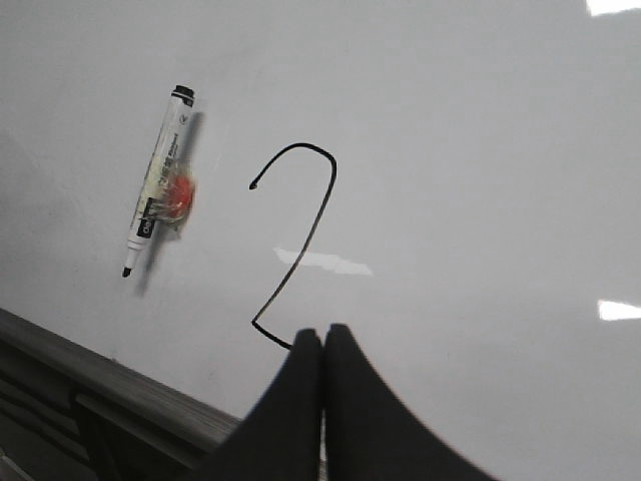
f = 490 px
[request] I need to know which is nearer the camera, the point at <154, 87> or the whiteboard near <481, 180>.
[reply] the whiteboard near <481, 180>
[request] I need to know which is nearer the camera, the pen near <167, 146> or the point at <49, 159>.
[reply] the pen near <167, 146>
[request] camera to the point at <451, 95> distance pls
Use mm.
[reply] 259 millimetres
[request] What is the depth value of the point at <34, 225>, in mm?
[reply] 470 millimetres
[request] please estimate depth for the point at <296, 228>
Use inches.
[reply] 11.7 inches
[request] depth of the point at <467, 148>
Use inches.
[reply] 9.8 inches
